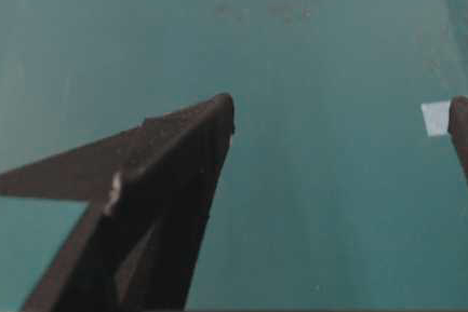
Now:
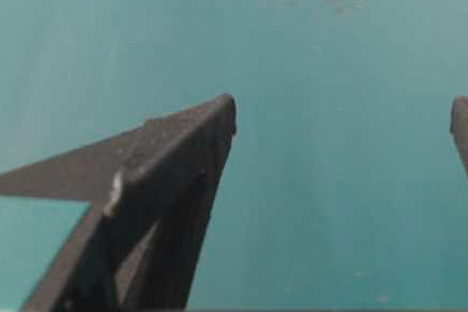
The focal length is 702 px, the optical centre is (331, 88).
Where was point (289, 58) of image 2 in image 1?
[242, 76]
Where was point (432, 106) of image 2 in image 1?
[383, 112]
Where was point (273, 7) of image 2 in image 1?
[225, 23]
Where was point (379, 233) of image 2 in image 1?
[338, 244]
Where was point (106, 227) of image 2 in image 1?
on the gripper
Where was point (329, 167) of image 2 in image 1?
[286, 183]
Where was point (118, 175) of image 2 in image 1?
on the gripper
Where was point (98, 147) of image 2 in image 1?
on the gripper
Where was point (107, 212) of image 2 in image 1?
on the gripper
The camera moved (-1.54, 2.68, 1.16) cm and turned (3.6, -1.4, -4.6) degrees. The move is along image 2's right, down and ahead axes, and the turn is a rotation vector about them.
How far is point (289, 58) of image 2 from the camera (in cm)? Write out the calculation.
Match in image 1: (242, 76)
Lens distortion: small
With the camera's turn undone = (242, 76) rotated by (-3.6, 1.4, 4.6) degrees = (259, 114)
Shift in y = 114 - 58 = 56 px
Pixels from centre = 114 - 88 = 26 px
Depth = (focal length * move down - pixels from centre * move ahead) / shift = (702 * 2.68 - 26 * 1.16) / 56 = (1881.36 - 30.16) / 56 = 1851.2 / 56 = 33.1 cm
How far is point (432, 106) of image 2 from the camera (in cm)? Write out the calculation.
Match in image 1: (383, 112)
Lens distortion: small
With the camera's turn undone = (383, 112) rotated by (-3.6, 1.4, 4.6) degrees = (397, 161)
Shift in y = 161 - 106 = 55 px
Pixels from centre = 161 - 88 = 73 px
Depth = (focal length * move down - pixels from centre * move ahead) / shift = (702 * 2.68 - 73 * 1.16) / 55 = (1881.36 - 84.68) / 55 = 1796.68 / 55 = 32.7 cm
